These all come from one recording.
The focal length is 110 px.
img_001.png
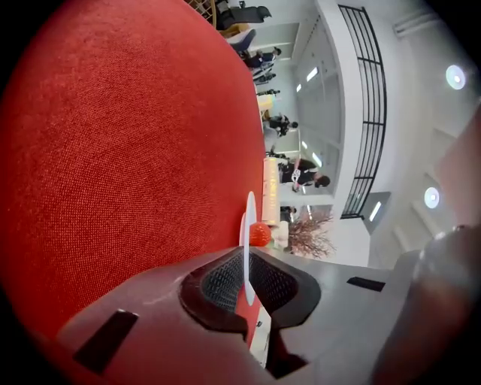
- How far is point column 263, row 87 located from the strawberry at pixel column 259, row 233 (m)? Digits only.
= 5.083
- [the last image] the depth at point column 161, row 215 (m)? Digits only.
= 0.054
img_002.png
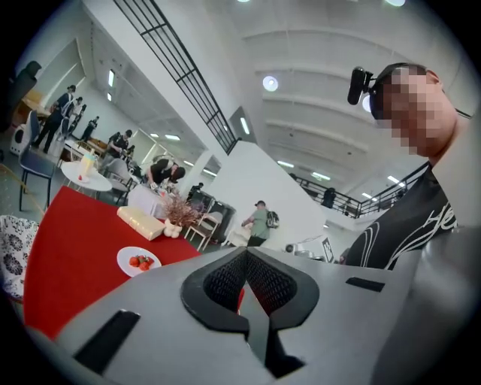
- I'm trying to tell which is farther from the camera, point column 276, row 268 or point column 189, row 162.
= point column 189, row 162
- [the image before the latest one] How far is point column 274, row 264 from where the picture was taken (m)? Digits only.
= 0.071
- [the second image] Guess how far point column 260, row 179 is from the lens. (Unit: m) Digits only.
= 3.614
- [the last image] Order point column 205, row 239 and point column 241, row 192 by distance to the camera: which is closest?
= point column 205, row 239
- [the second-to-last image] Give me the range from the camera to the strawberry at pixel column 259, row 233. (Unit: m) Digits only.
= 0.131
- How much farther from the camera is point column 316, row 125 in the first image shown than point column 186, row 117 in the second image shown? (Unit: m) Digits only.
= 0.902
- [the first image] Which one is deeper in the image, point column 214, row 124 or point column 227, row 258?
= point column 214, row 124
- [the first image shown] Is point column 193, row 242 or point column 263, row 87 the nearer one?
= point column 193, row 242
